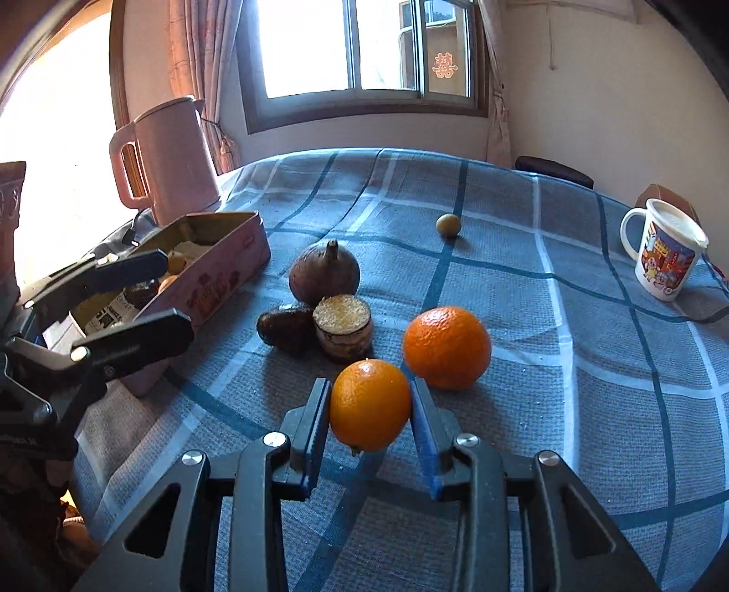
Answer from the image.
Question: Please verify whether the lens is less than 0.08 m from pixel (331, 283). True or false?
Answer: false

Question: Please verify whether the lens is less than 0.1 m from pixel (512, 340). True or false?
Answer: false

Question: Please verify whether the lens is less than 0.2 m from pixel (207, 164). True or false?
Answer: false

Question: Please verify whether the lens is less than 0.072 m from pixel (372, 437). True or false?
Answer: false

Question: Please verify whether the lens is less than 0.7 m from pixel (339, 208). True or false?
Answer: true

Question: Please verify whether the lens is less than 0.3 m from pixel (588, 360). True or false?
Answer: true

